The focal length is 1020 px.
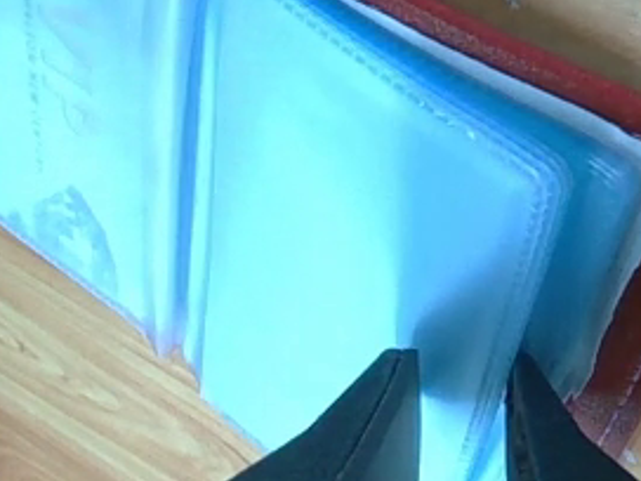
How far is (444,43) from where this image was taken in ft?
0.42

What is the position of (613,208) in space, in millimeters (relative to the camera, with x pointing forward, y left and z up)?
(115, -35, 4)

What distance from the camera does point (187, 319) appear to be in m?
0.19

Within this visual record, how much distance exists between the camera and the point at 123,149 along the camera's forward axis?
180 millimetres

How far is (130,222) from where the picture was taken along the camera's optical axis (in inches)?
7.50

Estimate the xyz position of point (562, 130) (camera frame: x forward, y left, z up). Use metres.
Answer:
(0.118, -0.029, 0.013)

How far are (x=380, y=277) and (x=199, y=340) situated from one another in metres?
0.06

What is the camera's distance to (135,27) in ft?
0.53

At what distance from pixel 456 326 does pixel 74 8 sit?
8.0 cm

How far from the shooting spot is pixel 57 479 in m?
0.30

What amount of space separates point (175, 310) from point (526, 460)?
0.10 m

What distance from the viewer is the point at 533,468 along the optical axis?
3.79 inches

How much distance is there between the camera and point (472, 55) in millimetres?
126

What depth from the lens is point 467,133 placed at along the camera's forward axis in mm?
122

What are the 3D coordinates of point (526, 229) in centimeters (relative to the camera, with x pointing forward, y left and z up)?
(12.2, -2.6, 0.1)
